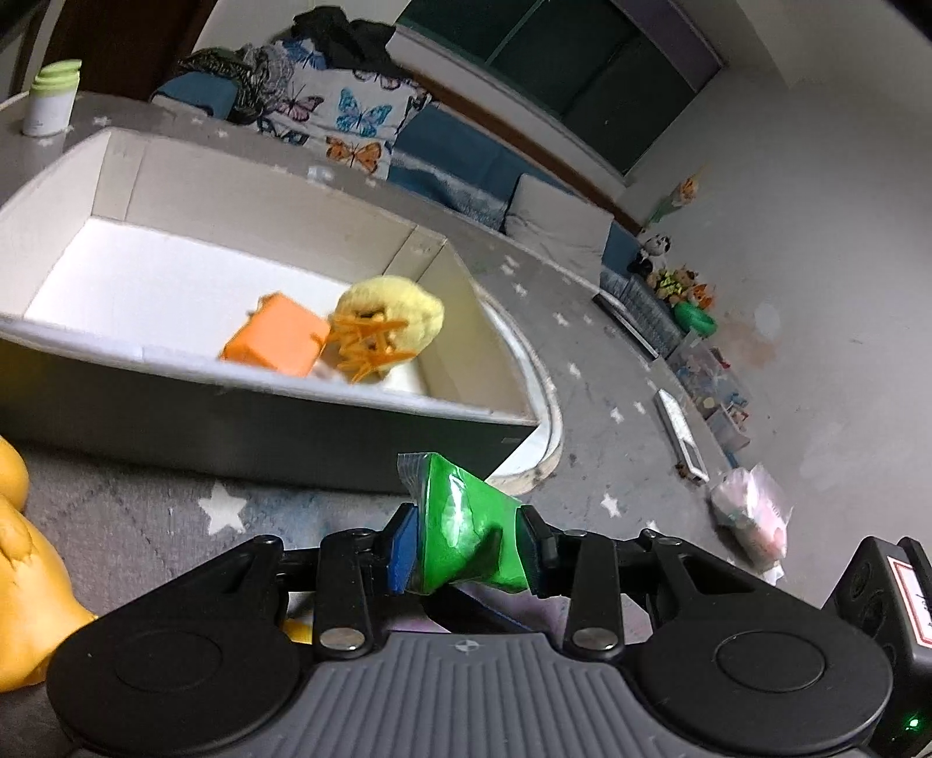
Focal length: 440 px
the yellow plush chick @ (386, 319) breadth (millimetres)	69
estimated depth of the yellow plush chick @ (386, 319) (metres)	0.230
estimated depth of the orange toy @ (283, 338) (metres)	0.210
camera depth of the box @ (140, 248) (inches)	8.2
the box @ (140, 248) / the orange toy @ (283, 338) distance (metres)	0.136
